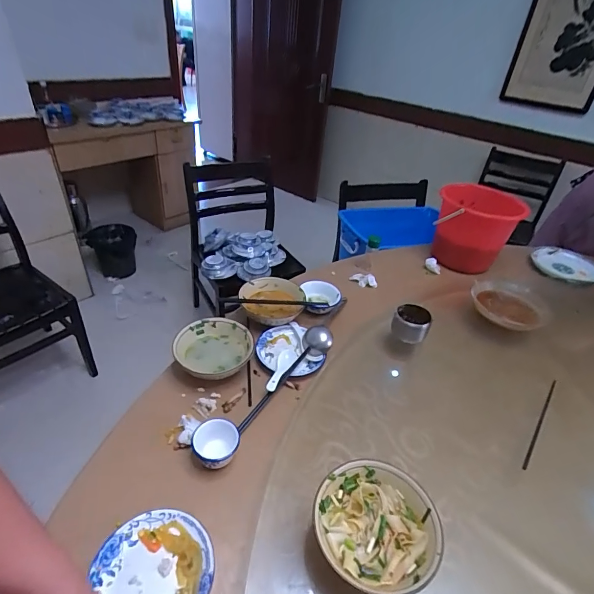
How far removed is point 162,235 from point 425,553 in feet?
7.953

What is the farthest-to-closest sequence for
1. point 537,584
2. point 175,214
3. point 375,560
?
1. point 175,214
2. point 537,584
3. point 375,560

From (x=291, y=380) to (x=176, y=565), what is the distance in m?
0.367

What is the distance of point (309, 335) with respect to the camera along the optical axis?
33.70 inches

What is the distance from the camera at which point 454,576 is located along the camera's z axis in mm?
536

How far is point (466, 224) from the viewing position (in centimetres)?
112.0

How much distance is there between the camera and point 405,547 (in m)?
0.486

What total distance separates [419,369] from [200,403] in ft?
1.557

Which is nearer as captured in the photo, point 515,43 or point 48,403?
point 48,403

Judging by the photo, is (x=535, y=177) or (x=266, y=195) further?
(x=535, y=177)

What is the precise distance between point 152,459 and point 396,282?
0.776 meters

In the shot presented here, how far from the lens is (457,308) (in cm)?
104.7

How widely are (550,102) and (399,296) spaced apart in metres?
2.000

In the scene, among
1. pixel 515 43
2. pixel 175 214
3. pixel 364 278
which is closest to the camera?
pixel 364 278

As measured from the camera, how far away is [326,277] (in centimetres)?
112.7

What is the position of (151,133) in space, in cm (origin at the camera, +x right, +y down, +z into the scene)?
(-84.7, -95.5, 221.3)

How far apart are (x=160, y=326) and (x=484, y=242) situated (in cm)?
163.5

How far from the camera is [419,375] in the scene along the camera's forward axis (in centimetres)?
83.0

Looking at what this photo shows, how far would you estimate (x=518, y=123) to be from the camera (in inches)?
93.10

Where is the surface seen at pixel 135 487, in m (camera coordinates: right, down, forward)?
(-0.254, 0.300, 0.596)

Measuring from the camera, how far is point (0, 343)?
1223 millimetres

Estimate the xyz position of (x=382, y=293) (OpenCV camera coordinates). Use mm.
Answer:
(242, -10, 1076)
